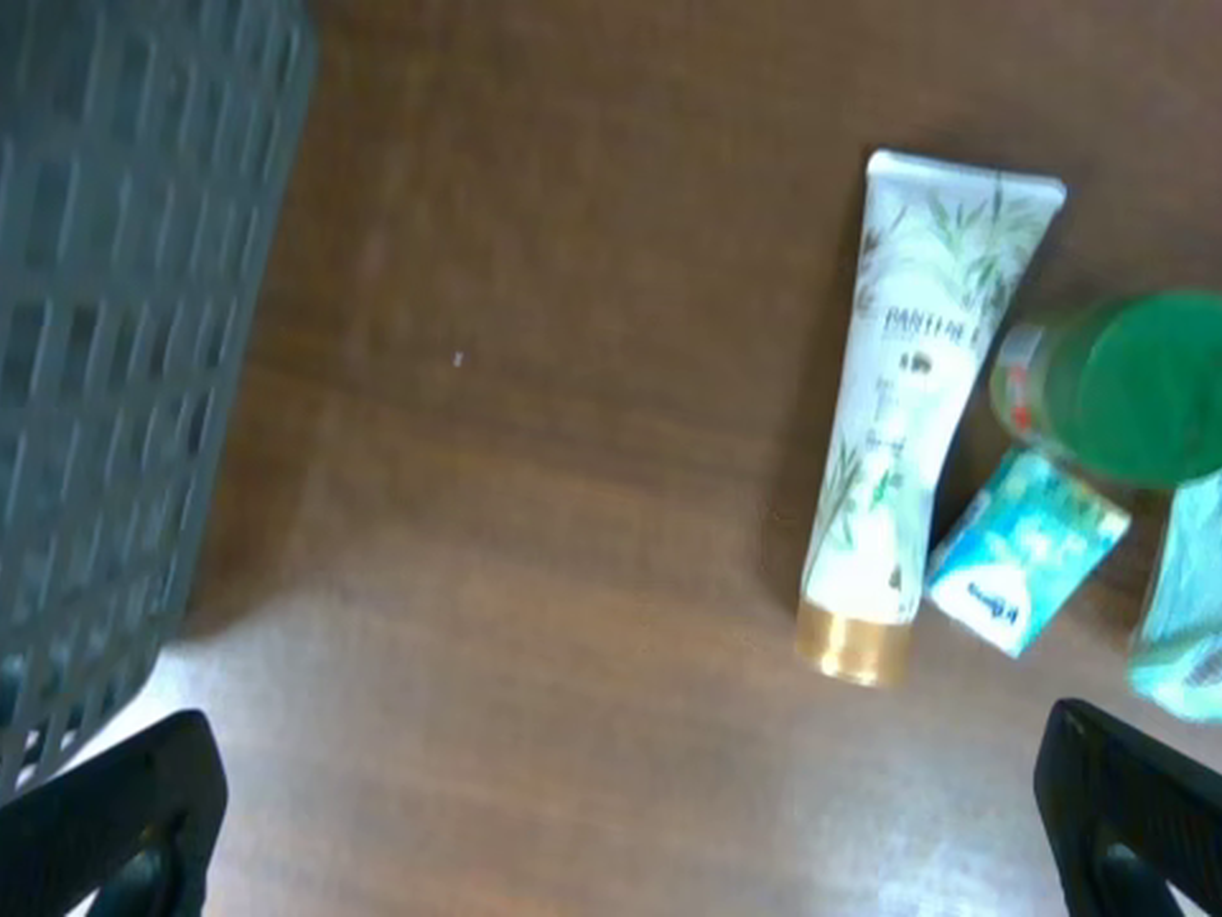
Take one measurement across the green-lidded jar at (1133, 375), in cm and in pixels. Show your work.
Physical span ≈ 6.5 cm
Endpoints: (1118, 301), (1158, 488)
Apparent span = √((1158 − 1118)² + (488 − 301)²) = 191 px
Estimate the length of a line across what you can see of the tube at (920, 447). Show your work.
Physical span ≈ 21.2 cm
Endpoints: (881, 684), (967, 169)
Apparent span = √((967 − 881)² + (684 − 169)²) = 522 px
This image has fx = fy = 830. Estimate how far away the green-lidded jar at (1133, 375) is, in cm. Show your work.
Depth = focal length × physical span ÷ apparent span = 830 × 6.5 ÷ 191 = 28.2 cm
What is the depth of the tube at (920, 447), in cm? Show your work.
Depth = focal length × physical span ÷ apparent span = 830 × 21.2 ÷ 522 = 33.7 cm
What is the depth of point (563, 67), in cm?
35.0
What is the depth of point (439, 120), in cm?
35.6
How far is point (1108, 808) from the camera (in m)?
0.08
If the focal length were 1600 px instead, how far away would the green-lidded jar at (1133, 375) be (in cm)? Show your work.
Depth = focal length × physical span ÷ apparent span = 1600 × 6.5 ÷ 191 = 54.5 cm
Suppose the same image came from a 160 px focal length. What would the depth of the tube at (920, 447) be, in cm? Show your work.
Depth = focal length × physical span ÷ apparent span = 160 × 21.2 ÷ 522 = 6.5 cm
